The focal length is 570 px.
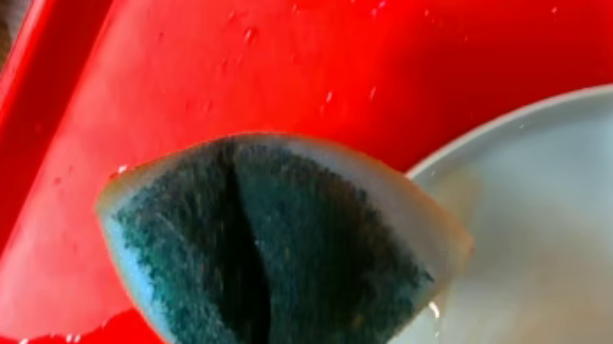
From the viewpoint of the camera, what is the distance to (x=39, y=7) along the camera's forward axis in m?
0.120

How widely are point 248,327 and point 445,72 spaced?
102mm

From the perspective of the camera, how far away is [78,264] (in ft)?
0.513

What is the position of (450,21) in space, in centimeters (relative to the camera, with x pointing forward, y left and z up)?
(14.6, -3.7, 3.9)

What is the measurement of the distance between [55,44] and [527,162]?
0.124 m

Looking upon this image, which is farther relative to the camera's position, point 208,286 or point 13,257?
point 13,257

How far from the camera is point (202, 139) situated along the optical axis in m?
0.149

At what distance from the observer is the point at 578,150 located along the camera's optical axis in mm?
155

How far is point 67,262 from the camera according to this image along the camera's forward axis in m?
0.156

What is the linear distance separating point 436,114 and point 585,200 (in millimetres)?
48

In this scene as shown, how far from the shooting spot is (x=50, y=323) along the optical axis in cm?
16.1

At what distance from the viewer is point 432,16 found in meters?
0.145

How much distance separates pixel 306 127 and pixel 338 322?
0.087 metres

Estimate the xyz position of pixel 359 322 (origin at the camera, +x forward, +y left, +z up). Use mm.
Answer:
(69, -6, -18)

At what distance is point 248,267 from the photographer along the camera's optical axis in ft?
0.229

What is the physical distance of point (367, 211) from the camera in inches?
2.85

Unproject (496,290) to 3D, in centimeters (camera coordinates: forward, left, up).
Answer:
(16.7, -5.3, -3.3)

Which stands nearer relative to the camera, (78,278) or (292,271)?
(292,271)

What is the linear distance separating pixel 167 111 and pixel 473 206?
8.5 centimetres

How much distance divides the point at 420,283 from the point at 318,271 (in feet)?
0.041

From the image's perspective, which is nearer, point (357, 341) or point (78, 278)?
point (357, 341)
